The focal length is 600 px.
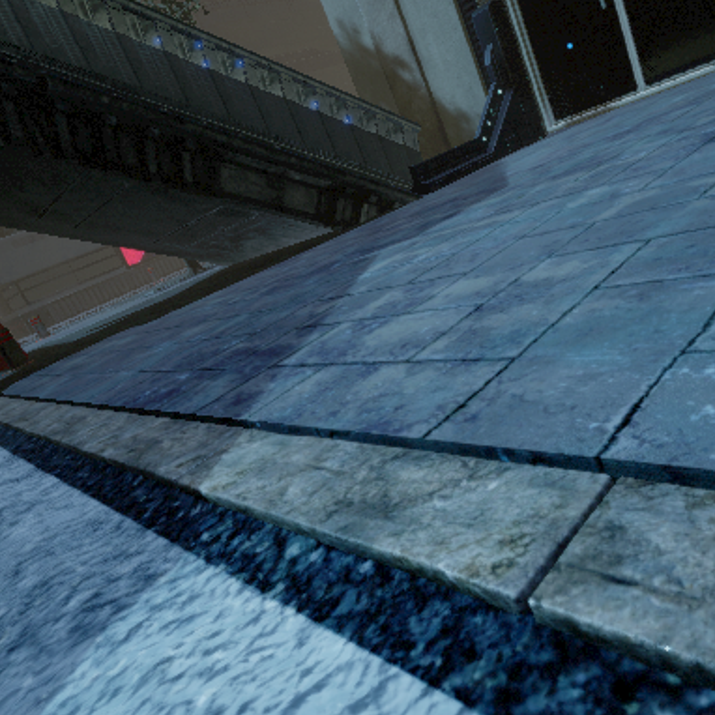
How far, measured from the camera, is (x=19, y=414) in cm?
443

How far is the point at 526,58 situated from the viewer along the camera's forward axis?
32.6ft

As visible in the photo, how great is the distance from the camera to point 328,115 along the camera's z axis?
7935 millimetres

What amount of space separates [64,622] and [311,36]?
3471cm

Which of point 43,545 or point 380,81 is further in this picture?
point 380,81

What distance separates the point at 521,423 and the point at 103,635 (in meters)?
0.89

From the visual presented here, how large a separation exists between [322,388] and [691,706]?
1398mm

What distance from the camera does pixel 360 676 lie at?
85 cm

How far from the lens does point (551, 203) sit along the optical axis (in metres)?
3.37

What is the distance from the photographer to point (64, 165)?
6.93 metres

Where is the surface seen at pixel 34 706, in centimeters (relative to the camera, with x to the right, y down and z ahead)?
(-54, 59, 108)

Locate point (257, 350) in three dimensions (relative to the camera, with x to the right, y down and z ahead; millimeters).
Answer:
(-457, -35, 2884)

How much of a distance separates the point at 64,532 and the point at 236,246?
882cm

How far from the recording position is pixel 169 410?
2.49 metres

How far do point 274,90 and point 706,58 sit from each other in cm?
616

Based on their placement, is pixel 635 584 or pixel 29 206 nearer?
pixel 635 584

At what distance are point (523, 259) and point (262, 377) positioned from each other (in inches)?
44.9

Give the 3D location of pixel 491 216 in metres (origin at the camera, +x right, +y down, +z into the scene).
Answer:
(0.90, -0.93, 3.86)

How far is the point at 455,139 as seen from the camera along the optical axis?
11853 millimetres

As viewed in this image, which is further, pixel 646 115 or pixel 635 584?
pixel 646 115

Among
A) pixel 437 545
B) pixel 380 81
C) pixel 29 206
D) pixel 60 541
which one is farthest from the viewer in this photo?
pixel 380 81

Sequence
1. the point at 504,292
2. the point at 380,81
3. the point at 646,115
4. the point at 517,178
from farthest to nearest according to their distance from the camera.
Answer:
1. the point at 380,81
2. the point at 646,115
3. the point at 517,178
4. the point at 504,292

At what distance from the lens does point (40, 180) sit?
749 centimetres
